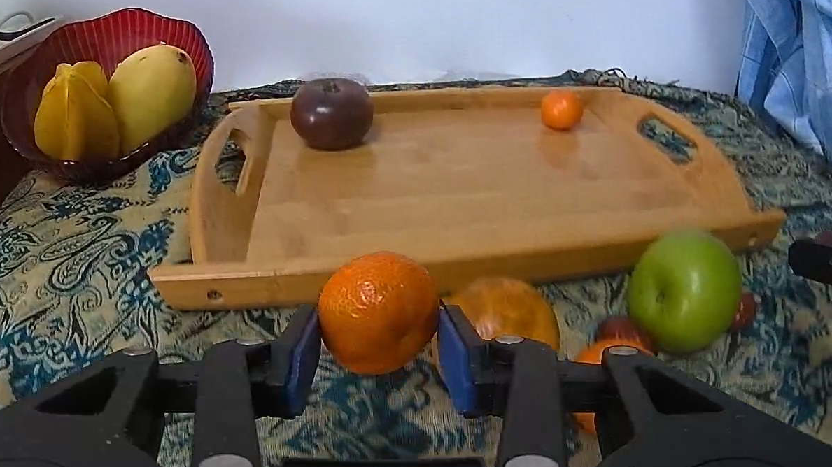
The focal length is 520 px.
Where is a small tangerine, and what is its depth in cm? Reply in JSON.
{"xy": [561, 109], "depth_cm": 42.0}
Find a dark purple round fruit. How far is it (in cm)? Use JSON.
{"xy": [332, 115], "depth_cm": 38.8}
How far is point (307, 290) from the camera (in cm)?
25.2
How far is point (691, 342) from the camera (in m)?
0.205
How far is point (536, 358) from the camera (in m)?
0.096
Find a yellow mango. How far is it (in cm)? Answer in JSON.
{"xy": [152, 95], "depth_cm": 39.7}
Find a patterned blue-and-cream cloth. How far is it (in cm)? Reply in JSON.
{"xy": [56, 254], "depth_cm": 30.5}
